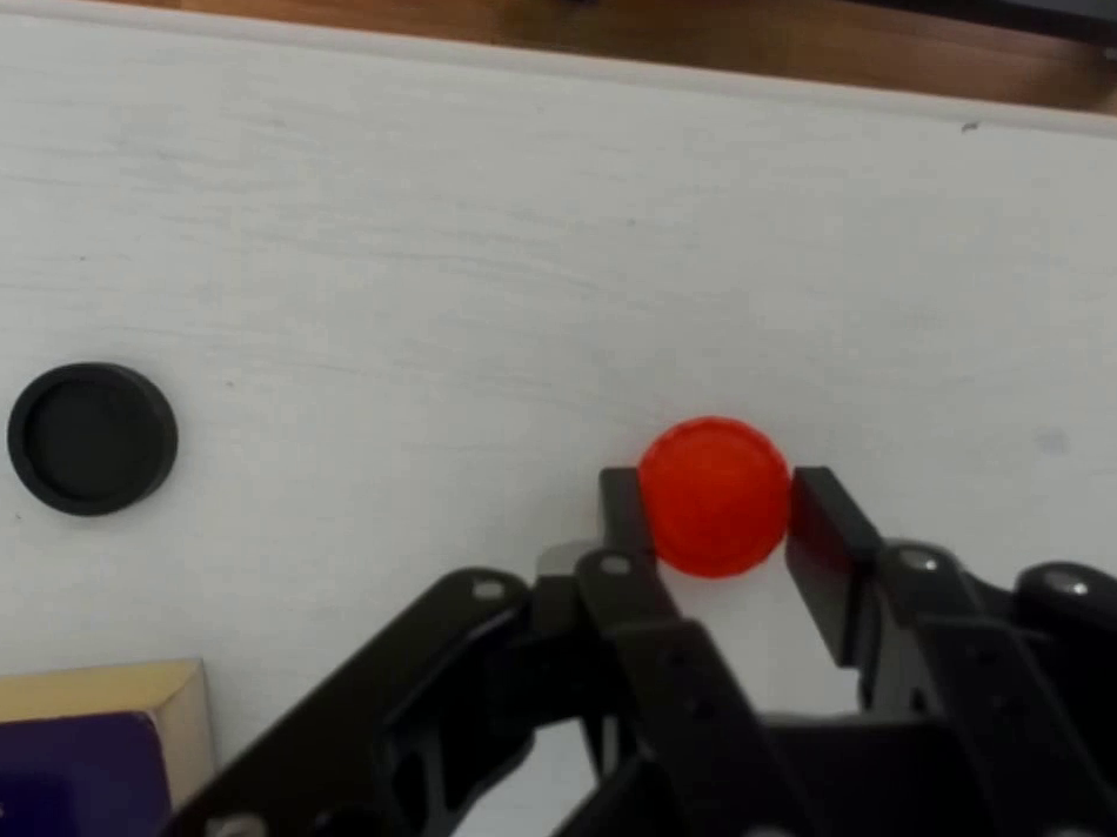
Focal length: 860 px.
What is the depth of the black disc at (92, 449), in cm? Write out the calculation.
Physical size ≈ 3.2 cm
Endpoints: (92, 362), (92, 516)
Apparent size = 516 - 362 = 154 px
Depth = focal length · physical size / apparent size = 860 · 3.2 / 154 = 17.9 cm
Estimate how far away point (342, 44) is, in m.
0.178
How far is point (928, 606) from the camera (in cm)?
11.3
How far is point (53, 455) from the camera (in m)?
0.178
